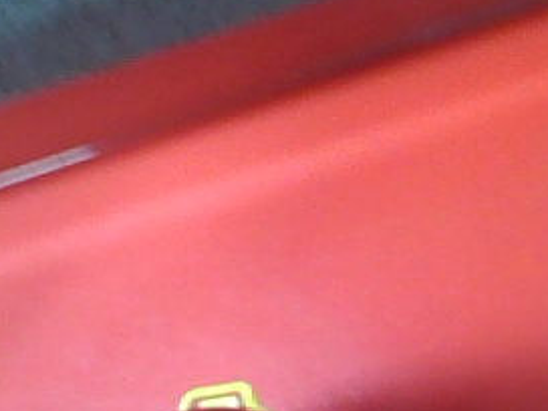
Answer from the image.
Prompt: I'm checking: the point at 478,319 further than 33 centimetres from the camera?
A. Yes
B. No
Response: B. No

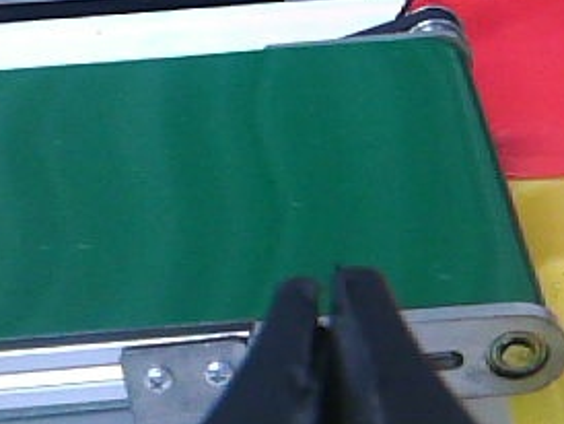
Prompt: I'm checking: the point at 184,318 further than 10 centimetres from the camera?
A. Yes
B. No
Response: A. Yes

